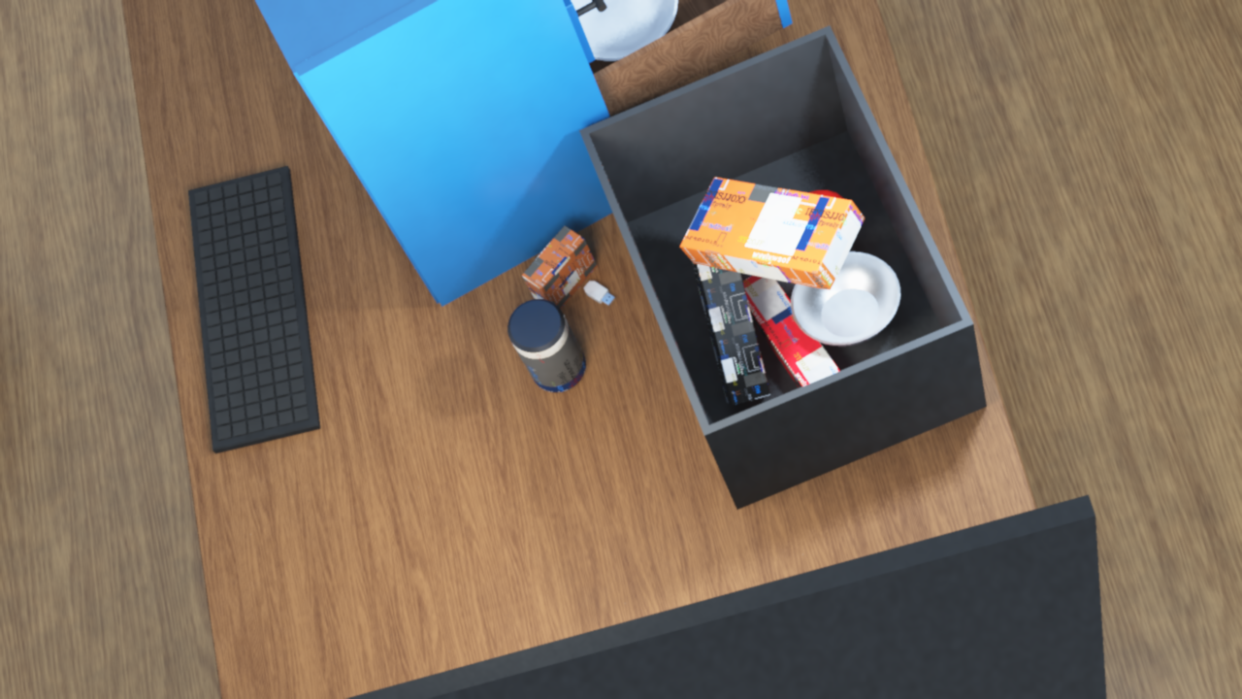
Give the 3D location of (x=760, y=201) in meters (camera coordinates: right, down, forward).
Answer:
(0.151, -0.161, 2.612)

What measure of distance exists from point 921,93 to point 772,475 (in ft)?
4.78

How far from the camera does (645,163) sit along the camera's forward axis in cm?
275.0

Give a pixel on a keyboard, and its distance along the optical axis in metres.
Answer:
(252, 311), 2.886 metres

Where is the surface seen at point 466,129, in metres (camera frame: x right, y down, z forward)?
(-0.166, -0.236, 2.584)

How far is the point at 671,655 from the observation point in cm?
211.2

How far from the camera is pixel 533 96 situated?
2592 millimetres

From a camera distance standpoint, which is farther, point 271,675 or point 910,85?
point 910,85

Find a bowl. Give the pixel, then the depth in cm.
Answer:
(849, 303), 272.0 cm

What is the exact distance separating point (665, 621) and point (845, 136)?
94.4 cm

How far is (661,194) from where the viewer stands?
2.82 m

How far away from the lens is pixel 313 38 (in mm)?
2394

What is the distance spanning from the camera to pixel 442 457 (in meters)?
2.77

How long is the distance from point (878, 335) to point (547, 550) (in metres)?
0.45

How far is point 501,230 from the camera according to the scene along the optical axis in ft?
9.12

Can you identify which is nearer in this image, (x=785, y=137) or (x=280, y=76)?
(x=785, y=137)

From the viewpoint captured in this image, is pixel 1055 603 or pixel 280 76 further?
pixel 280 76

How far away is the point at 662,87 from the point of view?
2.74 m

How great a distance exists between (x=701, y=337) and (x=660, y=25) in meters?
0.36
